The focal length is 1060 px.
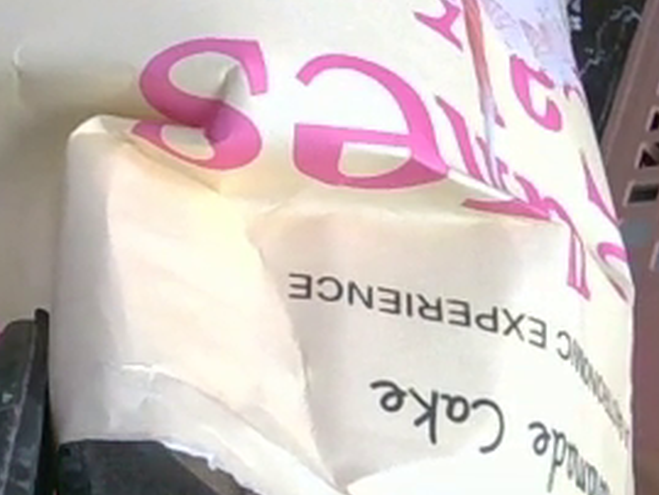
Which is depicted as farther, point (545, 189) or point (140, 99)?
point (545, 189)

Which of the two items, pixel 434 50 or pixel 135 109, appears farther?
pixel 434 50

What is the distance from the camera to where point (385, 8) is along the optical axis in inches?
6.07

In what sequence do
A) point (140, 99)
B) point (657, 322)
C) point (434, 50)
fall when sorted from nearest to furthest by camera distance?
point (140, 99) → point (434, 50) → point (657, 322)

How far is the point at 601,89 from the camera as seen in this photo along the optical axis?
536mm

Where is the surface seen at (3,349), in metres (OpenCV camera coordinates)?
(-0.039, 0.012, 0.123)

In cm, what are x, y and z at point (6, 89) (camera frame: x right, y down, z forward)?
(-4.1, -2.0, 13.2)

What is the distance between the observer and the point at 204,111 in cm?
13.2

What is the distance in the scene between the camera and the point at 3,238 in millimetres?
133

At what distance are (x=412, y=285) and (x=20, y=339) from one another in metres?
0.049

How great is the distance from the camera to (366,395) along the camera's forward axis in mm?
130

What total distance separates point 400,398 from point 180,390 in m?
0.030

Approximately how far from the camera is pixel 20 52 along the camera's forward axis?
0.131m

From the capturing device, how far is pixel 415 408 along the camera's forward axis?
133mm

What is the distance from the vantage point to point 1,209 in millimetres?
133

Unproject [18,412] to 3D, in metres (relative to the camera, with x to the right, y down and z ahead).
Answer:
(-0.031, 0.017, 0.102)

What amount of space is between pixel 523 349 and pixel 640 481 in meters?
0.319

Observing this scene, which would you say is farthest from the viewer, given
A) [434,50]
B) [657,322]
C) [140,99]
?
[657,322]

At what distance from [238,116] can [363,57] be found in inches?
0.91

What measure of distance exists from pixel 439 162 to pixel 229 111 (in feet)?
0.094

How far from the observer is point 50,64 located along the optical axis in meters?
0.131

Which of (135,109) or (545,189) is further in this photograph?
(545,189)

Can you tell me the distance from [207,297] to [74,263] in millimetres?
16
